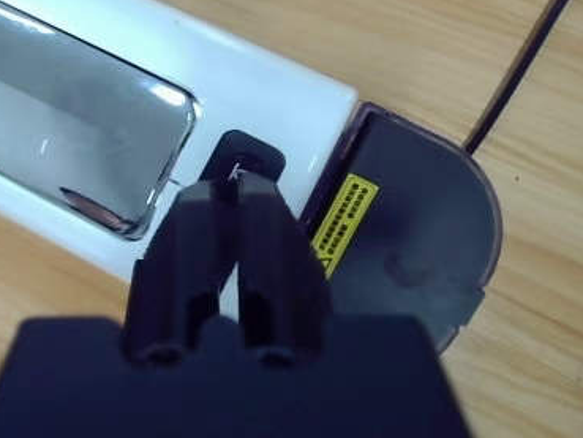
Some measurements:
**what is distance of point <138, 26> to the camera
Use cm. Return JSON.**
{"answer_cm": 14.2}

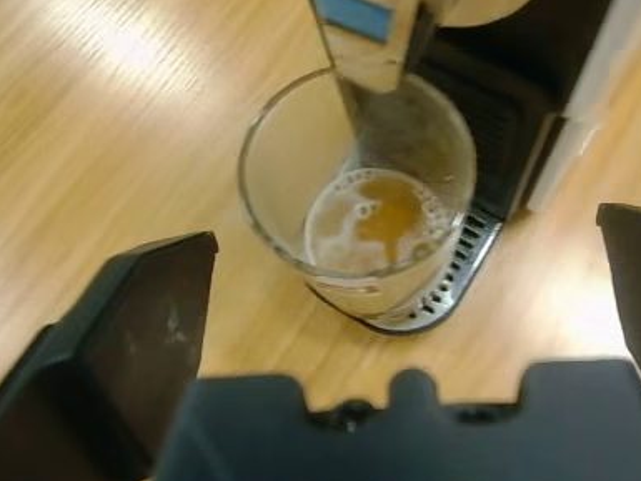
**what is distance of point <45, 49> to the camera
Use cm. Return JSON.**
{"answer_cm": 33.9}

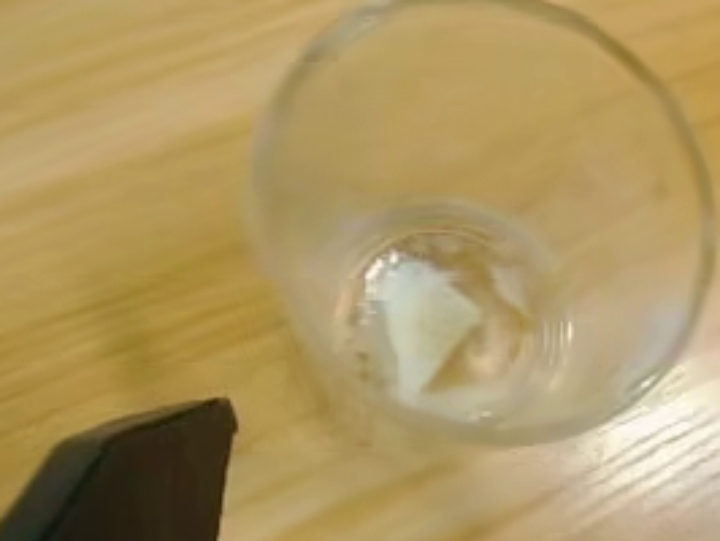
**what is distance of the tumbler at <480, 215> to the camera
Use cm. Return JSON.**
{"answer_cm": 21.5}

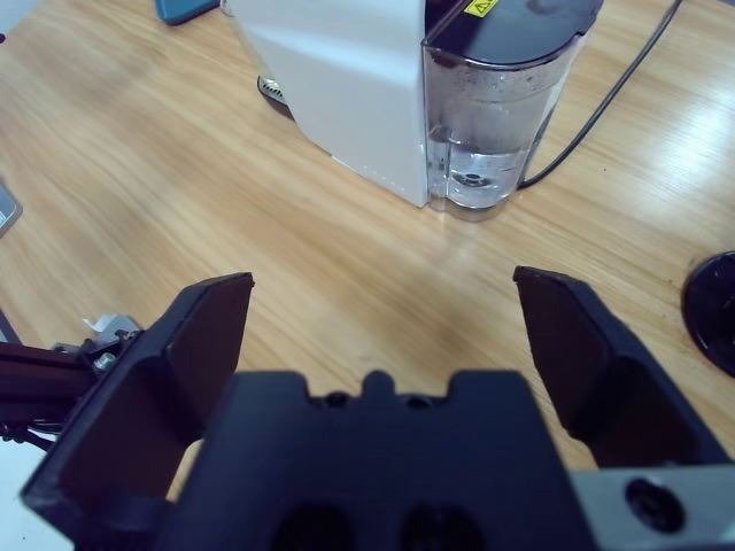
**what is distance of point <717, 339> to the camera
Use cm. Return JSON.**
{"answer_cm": 25.7}

